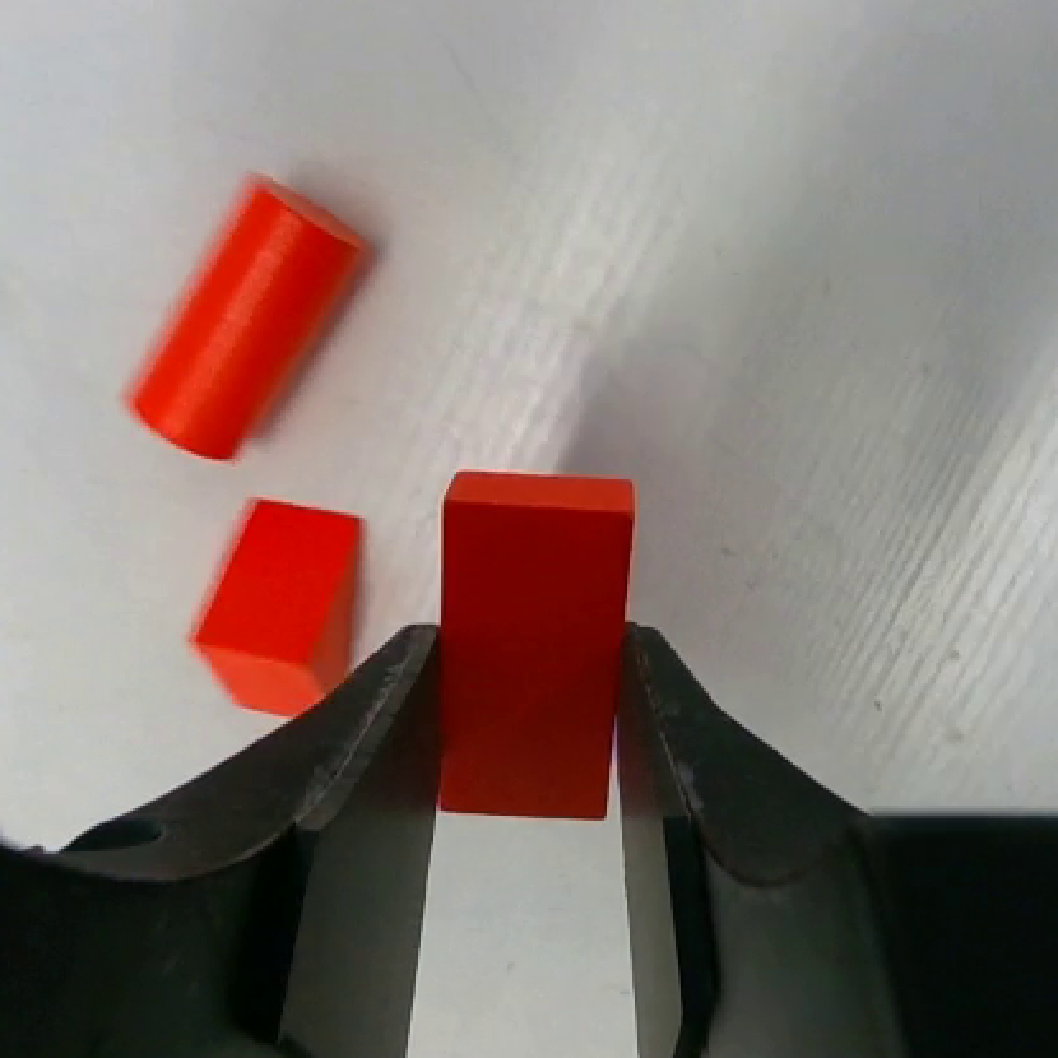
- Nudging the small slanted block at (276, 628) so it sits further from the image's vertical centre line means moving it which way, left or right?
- left
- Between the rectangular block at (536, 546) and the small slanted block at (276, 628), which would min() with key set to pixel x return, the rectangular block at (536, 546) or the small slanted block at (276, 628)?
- the small slanted block
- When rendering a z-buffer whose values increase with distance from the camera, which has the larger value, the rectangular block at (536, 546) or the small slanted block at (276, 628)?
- the small slanted block
